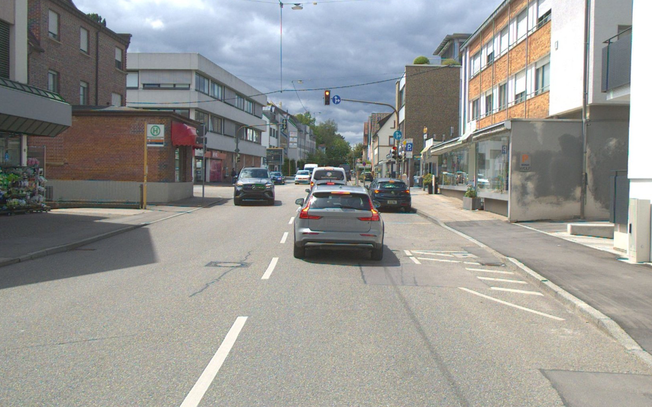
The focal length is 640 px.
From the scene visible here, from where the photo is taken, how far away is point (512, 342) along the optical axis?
6507 mm

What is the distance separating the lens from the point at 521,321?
743cm

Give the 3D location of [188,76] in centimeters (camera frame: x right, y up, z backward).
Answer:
(-1367, 1211, -6465)

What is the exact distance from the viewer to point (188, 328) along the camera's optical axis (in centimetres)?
683

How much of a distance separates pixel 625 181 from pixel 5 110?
16.7 metres

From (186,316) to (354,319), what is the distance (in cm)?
193

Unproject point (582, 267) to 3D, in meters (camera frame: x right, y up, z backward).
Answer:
(4.75, -1.12, -11.76)

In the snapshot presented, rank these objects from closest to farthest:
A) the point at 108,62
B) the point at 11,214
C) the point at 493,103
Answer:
the point at 11,214, the point at 493,103, the point at 108,62

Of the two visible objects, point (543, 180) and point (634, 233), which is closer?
point (634, 233)

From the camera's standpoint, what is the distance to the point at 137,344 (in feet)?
20.4

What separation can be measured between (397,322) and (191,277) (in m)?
4.25

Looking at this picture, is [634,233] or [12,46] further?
[12,46]

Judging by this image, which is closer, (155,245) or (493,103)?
(155,245)

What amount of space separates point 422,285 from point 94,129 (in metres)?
25.2

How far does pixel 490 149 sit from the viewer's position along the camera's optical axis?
2756 centimetres

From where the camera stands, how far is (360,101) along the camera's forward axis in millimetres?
42939

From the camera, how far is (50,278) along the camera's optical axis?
1061cm

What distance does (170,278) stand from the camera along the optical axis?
10349 millimetres

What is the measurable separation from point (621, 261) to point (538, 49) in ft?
57.5

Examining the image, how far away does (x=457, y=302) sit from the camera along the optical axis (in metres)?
8.58

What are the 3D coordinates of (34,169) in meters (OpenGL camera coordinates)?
(-10.13, 1.13, -22.80)

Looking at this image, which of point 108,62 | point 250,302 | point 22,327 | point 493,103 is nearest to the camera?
point 22,327

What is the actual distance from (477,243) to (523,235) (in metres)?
1.93
